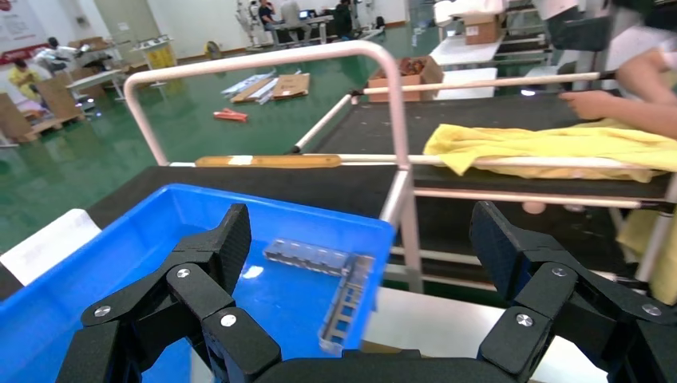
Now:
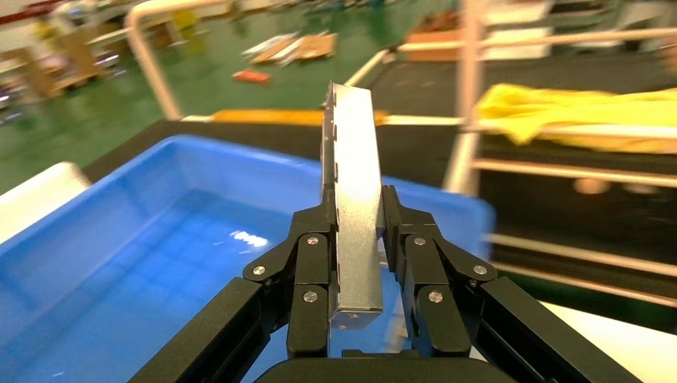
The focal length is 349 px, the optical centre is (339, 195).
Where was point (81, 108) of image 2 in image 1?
[59, 151]
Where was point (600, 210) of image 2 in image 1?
[542, 227]
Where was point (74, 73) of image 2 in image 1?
[51, 117]
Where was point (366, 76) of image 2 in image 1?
[334, 117]
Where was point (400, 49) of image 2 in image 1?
[364, 91]
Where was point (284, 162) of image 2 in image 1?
[255, 202]
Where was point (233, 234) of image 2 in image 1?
hidden
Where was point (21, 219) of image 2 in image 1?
[47, 255]
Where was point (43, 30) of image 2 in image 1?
[20, 76]
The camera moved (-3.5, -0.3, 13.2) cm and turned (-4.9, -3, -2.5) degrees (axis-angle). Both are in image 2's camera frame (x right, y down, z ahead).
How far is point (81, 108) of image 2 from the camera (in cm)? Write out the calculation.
In image 1: (59, 151)
Lens distortion: small
Without the rotation = (59, 151) rotated by (4.9, 3, 2.5) degrees = (87, 111)
Shift in x = 87 − 81 = 6 px, too small to triangulate
Estimated depth ≈ 391.8 cm
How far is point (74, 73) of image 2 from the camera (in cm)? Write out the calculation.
In image 1: (51, 117)
Lens distortion: small
Without the rotation = (51, 117) rotated by (4.9, 3, 2.5) degrees = (78, 77)
Shift in x = 78 − 74 = 4 px, too small to triangulate
Estimated depth ≈ 485.4 cm
